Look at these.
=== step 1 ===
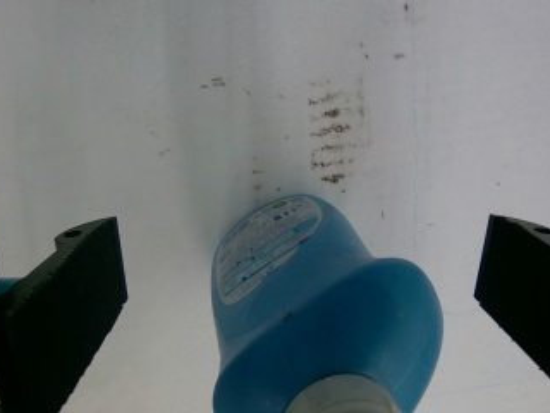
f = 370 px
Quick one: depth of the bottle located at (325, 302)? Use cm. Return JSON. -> {"value_cm": 11.5}
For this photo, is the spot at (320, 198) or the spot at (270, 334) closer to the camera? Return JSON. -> {"value": "spot at (270, 334)"}
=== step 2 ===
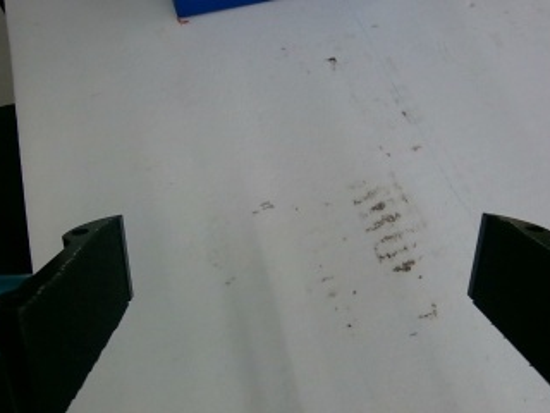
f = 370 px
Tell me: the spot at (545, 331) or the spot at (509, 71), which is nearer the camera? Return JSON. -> {"value": "spot at (545, 331)"}
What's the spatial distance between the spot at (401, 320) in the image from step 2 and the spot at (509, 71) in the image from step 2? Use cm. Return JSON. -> {"value_cm": 24.0}
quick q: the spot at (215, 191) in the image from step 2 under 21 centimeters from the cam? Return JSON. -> {"value": false}
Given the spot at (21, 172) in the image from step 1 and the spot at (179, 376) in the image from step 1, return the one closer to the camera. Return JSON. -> {"value": "spot at (21, 172) in the image from step 1"}
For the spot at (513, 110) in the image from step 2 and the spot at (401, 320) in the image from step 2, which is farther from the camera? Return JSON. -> {"value": "spot at (513, 110) in the image from step 2"}
